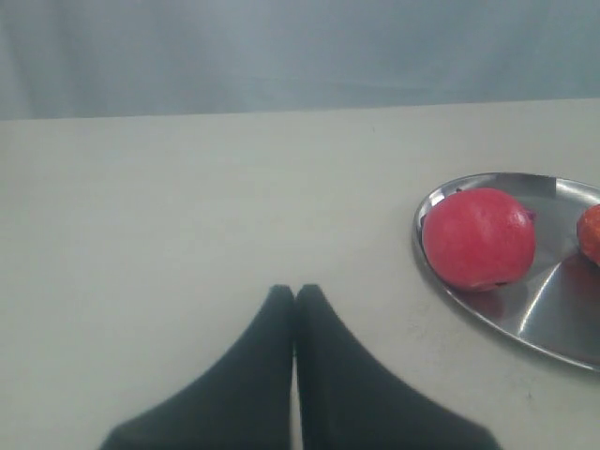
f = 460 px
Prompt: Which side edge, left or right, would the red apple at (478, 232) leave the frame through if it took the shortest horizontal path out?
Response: right

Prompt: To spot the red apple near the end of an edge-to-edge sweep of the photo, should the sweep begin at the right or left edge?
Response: left

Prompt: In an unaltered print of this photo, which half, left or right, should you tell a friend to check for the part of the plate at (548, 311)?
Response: right

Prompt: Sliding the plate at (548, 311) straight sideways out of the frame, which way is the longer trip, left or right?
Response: left

